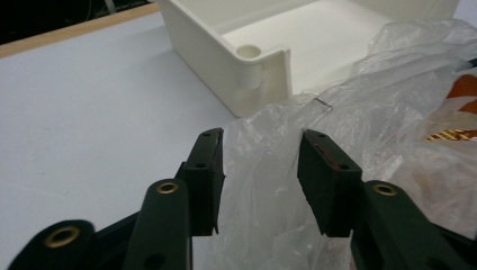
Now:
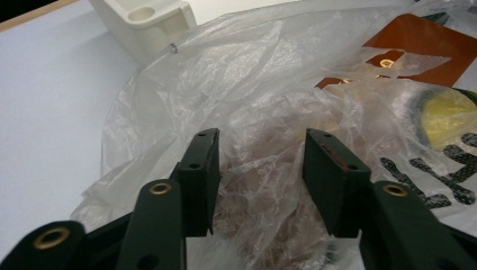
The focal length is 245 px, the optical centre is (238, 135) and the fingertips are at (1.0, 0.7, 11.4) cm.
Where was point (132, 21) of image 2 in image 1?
[241, 58]
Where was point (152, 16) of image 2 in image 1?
[259, 55]
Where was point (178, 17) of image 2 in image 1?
[278, 57]
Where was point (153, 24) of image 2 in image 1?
[258, 62]
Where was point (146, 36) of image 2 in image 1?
[248, 71]
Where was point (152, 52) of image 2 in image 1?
[248, 86]
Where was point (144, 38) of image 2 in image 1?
[245, 73]
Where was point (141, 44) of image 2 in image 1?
[239, 76]
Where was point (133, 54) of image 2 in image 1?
[201, 75]
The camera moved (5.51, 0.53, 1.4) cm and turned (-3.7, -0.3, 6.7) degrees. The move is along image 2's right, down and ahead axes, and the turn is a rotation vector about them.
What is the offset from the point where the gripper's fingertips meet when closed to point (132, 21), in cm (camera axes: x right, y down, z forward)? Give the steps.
Same point in image 1: (241, 58)
Lens distortion: small
Corrected for the turn = (241, 58) rotated by (3.7, 0.3, -6.7) degrees = (232, 40)
Shift in x = 232 - 132 = 100 px
Pixels from centre = 232 - 238 = -6 px
Depth = (focal length * move right - pixels from centre * move ahead) / shift = (245 * 5.51 - (-6) * 1.4) / 100 = (1349.95 - (-8.4)) / 100 = 1358.35 / 100 = 13.6 cm
Right of the camera = (x - centre x) * depth / focal length = (132 - 238) * 13.6 / 245 = -5.9 cm
Down from the camera = (y - centre y) * depth / focal length = (21 - 135) * 13.6 / 245 = -6.3 cm
From the fingertips = (right, down, depth) - fingertips = (-5.9, -6.3, 13.6) - (1.0, 0.7, 11.4) = (-6.9, -7.0, 2.2) cm
Between the fingers? no
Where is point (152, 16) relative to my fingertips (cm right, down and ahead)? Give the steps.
Same point in image 1: (259, 55)
Lens distortion: small
Corrected for the turn = (259, 55) rotated by (3.7, 0.3, -6.7) degrees = (250, 35)
Shift in x = 250 - 152 = 98 px
Pixels from centre = 250 - 238 = 12 px
Depth = (focal length * move right - pixels from centre * move ahead) / shift = (245 * 5.51 - 12 * 1.4) / 98 = (1349.95 - 16.8) / 98 = 1333.15 / 98 = 13.6 cm
Right of the camera = (x - centre x) * depth / focal length = (152 - 238) * 13.6 / 245 = -4.8 cm
Down from the camera = (y - centre y) * depth / focal length = (16 - 135) * 13.6 / 245 = -6.6 cm
From the fingertips = (right, down, depth) - fingertips = (-4.8, -6.6, 13.6) - (1.0, 0.7, 11.4) = (-5.8, -7.3, 2.2) cm
Between the fingers? no
